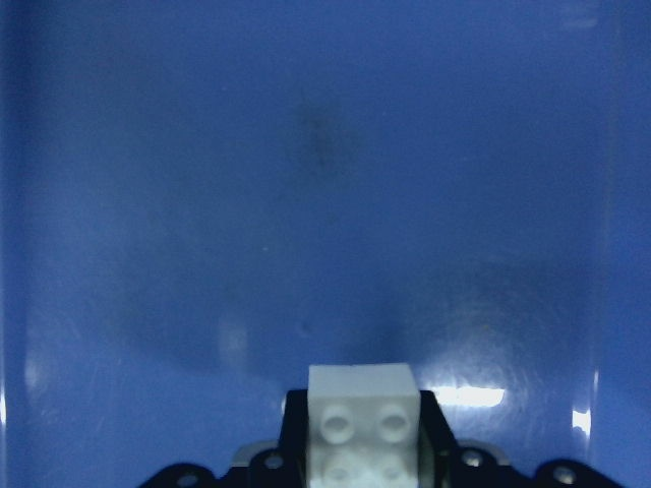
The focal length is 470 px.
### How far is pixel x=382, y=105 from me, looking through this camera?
about 0.172 m

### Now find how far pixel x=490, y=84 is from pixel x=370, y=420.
about 0.125 m

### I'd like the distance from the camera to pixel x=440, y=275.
about 0.177 m

